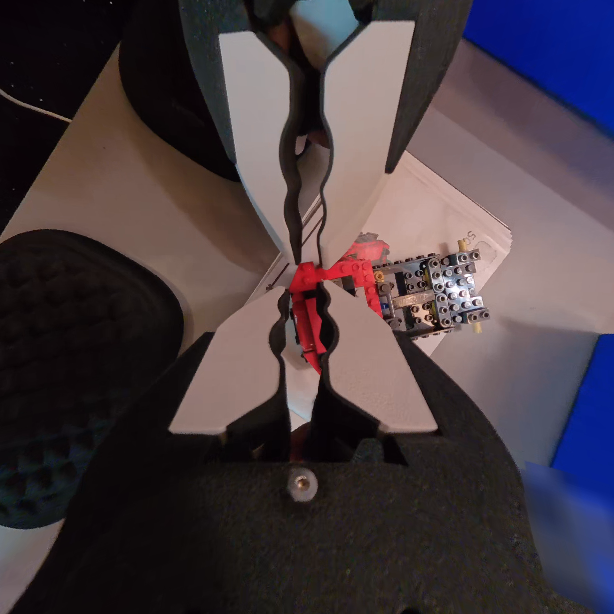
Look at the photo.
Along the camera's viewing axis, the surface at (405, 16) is 3 in out.
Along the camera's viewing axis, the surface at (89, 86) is 7 in out.
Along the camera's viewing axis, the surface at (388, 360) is 3 in out.
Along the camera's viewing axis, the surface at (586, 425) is 7 in out.
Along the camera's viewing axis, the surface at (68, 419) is 6 in out.
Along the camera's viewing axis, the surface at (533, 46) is 6 in out.
